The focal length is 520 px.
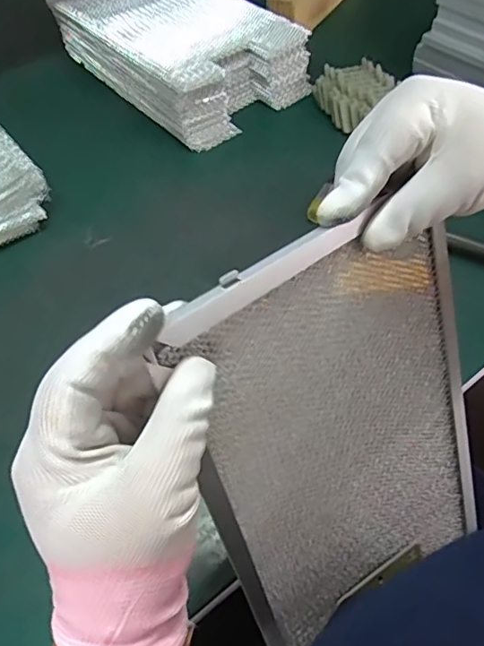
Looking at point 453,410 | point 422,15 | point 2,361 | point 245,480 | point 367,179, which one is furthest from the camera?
point 422,15

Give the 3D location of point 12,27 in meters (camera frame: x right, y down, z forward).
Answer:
(-0.464, -0.597, 1.063)

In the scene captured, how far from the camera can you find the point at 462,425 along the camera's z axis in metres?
0.40

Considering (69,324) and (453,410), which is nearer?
(453,410)

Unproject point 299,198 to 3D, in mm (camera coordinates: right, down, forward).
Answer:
(65, -139, 587)

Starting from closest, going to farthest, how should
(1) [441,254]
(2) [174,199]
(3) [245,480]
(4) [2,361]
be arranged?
(3) [245,480]
(1) [441,254]
(4) [2,361]
(2) [174,199]

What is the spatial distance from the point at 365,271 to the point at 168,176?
16.03 inches

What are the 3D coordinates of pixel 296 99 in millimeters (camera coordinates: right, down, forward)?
(74, -305, 716)

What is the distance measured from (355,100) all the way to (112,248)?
34.6 cm

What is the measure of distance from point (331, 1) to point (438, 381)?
2.459 feet

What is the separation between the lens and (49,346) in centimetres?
52.6

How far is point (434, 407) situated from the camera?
37.8 cm

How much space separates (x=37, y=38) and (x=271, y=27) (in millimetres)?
639

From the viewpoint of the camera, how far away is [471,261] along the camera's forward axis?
529mm

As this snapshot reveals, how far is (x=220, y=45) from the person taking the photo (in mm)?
679

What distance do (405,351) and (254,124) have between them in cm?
46.4

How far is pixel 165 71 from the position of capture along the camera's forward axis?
627mm

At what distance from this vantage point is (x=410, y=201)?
0.863 feet

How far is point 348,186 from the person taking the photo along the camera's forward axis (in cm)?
25.8

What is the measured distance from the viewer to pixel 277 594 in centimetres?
34.6

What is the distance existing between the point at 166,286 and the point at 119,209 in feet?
0.40

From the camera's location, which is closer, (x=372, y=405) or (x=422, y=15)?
(x=372, y=405)

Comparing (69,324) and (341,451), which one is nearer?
(341,451)
